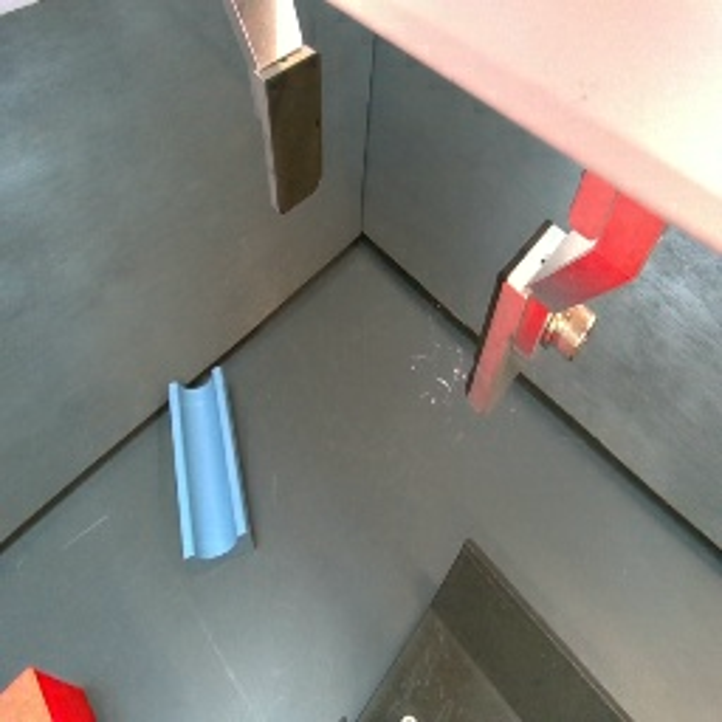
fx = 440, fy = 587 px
- whats closer to the camera the spot at (x=351, y=644) or the spot at (x=215, y=356)
Answer in a sentence.
- The spot at (x=351, y=644) is in front.
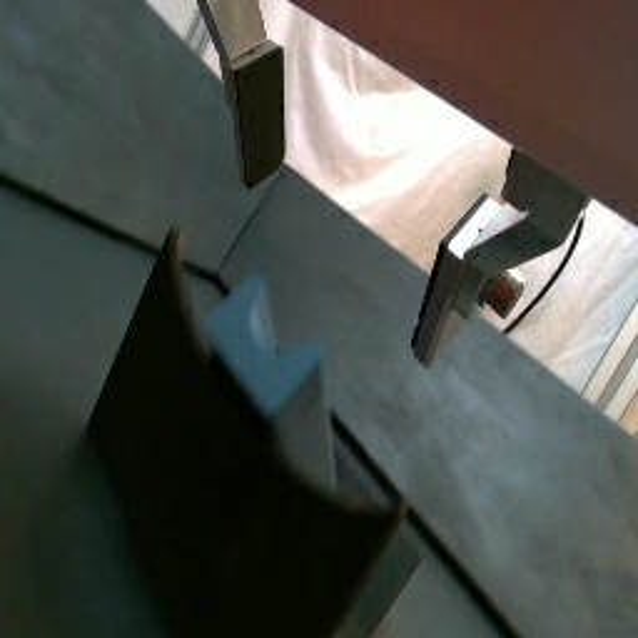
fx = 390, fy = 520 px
- whats closer to the camera the spot at (x=275, y=439) or the spot at (x=36, y=375)
Answer in a sentence.
- The spot at (x=275, y=439) is in front.
